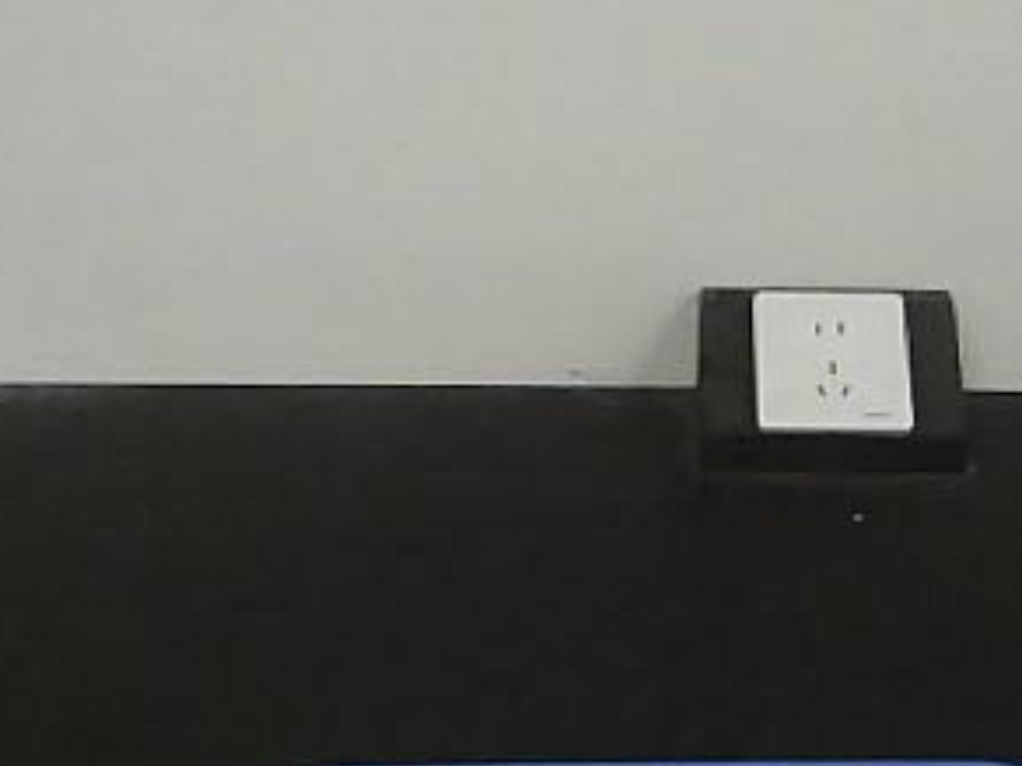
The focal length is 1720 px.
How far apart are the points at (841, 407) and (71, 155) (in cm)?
45.4
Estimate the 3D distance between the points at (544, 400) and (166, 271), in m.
0.232
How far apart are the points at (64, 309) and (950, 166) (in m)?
0.522
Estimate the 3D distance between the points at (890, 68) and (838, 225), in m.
0.098
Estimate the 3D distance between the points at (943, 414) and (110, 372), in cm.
49.0
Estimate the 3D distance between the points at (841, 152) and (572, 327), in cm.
19.0
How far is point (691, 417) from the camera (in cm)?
99.5
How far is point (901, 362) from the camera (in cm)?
95.2
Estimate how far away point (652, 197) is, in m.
0.984
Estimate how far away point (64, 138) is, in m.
0.968
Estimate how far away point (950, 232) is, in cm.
98.2
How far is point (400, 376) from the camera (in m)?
1.025
